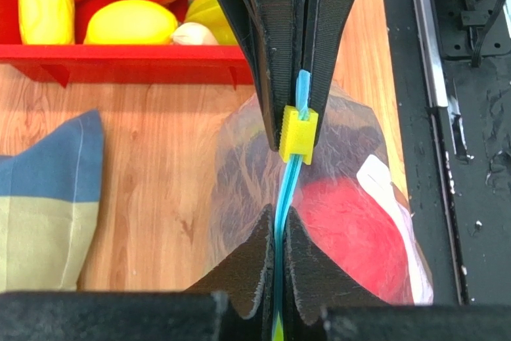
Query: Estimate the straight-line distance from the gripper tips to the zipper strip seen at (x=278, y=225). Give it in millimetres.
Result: 22 millimetres.
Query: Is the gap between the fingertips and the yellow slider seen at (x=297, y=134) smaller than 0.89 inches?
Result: No.
